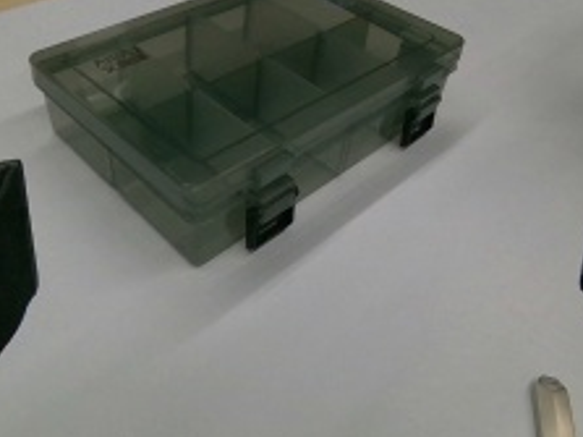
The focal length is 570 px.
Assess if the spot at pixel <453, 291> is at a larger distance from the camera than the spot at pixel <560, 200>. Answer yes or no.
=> No.
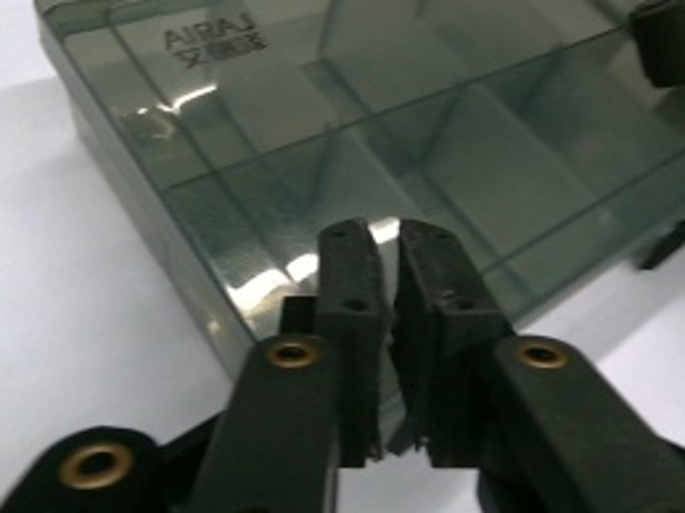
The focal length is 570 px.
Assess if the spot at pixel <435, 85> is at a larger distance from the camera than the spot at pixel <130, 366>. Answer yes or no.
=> Yes.
